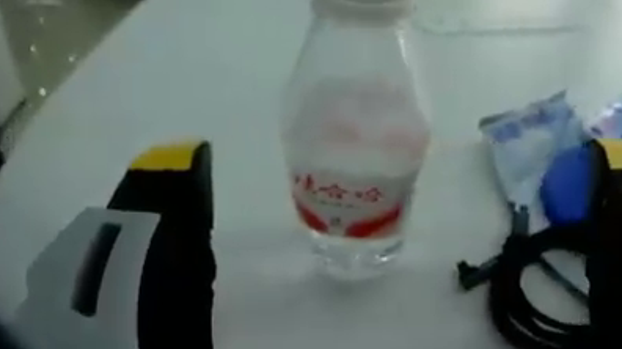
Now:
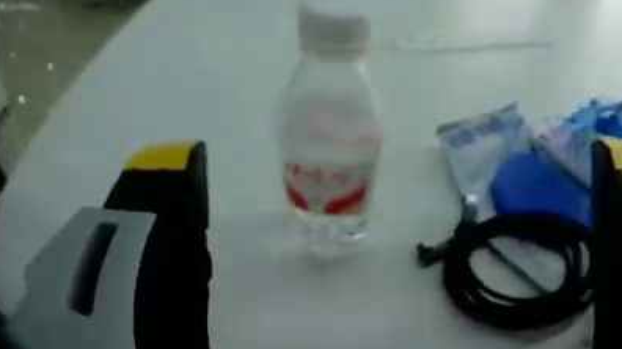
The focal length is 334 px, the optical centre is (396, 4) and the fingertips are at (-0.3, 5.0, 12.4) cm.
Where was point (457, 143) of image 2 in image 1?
[503, 138]
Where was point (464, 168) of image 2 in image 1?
[509, 167]
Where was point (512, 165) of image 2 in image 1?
[564, 164]
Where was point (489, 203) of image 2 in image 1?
[540, 210]
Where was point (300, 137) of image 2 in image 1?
[312, 134]
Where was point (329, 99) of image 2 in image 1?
[351, 80]
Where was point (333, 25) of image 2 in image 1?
out of view
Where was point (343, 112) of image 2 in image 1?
[369, 95]
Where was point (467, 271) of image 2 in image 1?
[518, 293]
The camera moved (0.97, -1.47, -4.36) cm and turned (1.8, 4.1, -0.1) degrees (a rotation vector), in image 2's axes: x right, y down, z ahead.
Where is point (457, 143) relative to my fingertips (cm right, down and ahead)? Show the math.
In image 1: (503, 138)
Lens distortion: too large to triangulate
Depth by eye ≈ 28.6 cm
Right of the camera ≈ 5.7 cm
Down from the camera ≈ 12.9 cm
From the fingertips = (right, down, depth) − fingertips = (5.7, 12.9, 28.6) − (-0.3, 5.0, 12.4) = (6.0, 7.9, 16.2) cm
Between the fingers? no
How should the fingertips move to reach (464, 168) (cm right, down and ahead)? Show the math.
In image 1: (509, 167)
Lens distortion: too large to triangulate
Depth by eye ≈ 26.3 cm
Right of the camera ≈ 6.0 cm
Down from the camera ≈ 14.4 cm
From the fingertips = (right, down, depth) − fingertips = (6.0, 14.4, 26.3) − (-0.3, 5.0, 12.4) = (6.3, 9.4, 13.9) cm
Between the fingers? no
